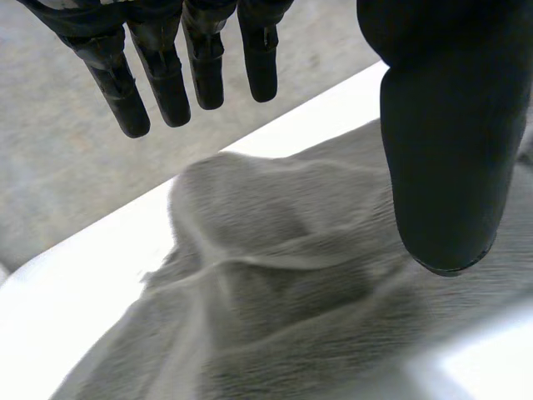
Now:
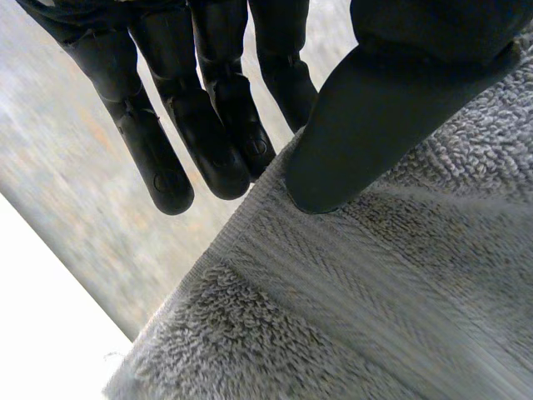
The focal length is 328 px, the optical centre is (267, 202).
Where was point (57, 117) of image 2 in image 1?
out of view
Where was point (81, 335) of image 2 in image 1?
out of view
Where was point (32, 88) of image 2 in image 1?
out of view
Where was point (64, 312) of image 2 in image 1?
out of view
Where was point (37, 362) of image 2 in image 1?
out of view
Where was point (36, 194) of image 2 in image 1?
out of view
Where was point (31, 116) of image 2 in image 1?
out of view
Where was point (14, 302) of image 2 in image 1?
out of view
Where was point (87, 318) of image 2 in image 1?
out of view
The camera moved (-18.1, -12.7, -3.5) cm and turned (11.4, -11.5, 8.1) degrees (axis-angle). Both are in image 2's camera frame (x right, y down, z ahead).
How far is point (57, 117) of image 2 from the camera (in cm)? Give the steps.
Match in image 1: out of view, so can't triangulate
Estimated depth ~ 65.7 cm
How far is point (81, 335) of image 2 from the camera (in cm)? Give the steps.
Match in image 1: out of view, so can't triangulate
Estimated depth ~ 66.1 cm
